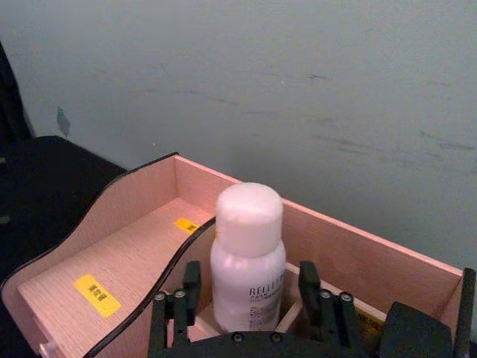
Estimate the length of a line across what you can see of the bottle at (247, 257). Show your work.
True size ≈ 4.3 cm
Edge pixels: (210, 257), (285, 257)
Size in pixels = 285 - 210 = 75 px
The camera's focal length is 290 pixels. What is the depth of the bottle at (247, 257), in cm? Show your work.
Depth = focal length · true size / size in pixels = 290 · 4.3 / 75 = 16.6 cm
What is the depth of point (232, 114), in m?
0.370
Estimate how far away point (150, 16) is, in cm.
38.6
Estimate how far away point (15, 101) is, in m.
0.784
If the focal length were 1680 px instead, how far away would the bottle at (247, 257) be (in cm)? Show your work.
Depth = focal length · true size / size in pixels = 1680 · 4.3 / 75 = 96.3 cm
